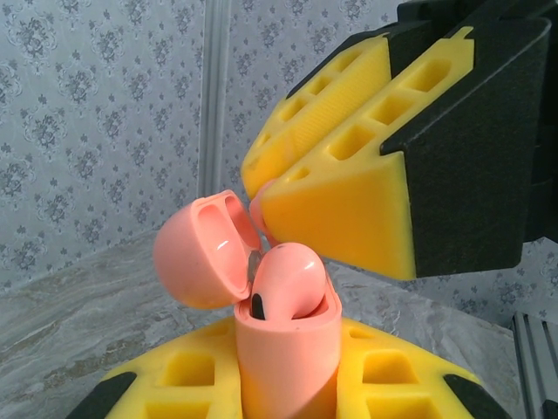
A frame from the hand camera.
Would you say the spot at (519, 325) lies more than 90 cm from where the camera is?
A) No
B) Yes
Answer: A) No
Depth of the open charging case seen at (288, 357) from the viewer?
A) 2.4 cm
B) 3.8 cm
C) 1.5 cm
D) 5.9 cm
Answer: D) 5.9 cm
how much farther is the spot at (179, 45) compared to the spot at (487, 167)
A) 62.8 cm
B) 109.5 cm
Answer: A) 62.8 cm
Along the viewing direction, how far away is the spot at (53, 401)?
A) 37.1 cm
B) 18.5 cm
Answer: A) 37.1 cm
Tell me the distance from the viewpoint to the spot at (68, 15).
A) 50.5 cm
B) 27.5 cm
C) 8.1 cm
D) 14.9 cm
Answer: A) 50.5 cm
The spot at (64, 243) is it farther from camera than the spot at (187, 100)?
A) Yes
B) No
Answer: B) No
